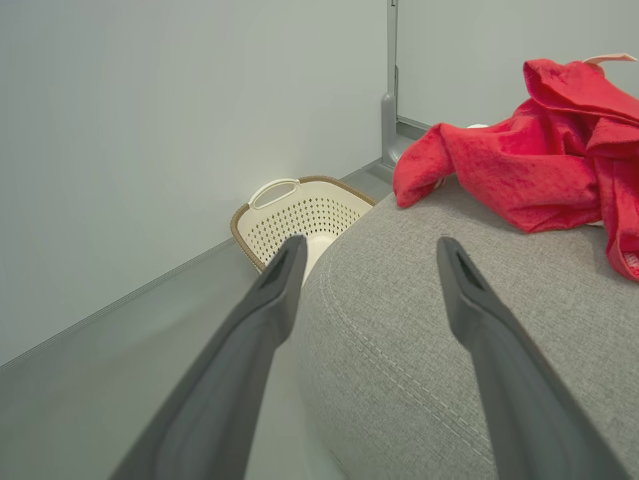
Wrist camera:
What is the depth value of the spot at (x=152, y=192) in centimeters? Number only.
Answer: 55.7
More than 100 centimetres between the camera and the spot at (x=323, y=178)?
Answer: no
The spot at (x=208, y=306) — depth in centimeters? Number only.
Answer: 62.3
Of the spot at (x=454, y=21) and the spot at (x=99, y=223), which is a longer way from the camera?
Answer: spot at (x=454, y=21)
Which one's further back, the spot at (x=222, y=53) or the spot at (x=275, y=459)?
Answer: spot at (x=222, y=53)
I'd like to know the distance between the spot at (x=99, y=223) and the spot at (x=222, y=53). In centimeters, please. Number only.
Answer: 32.0
